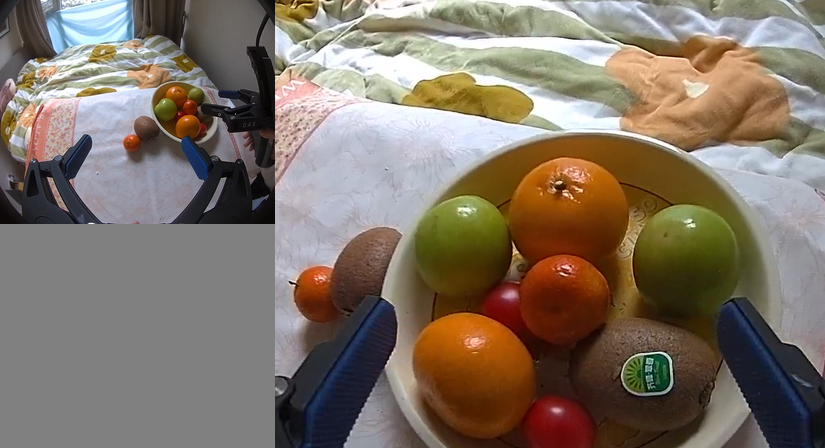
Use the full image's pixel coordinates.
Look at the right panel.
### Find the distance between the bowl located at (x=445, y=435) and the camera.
16.1 centimeters

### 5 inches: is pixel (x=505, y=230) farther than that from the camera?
Yes

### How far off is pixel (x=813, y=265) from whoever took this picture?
19.5 centimeters

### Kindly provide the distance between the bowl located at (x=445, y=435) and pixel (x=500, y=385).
4.6 centimeters

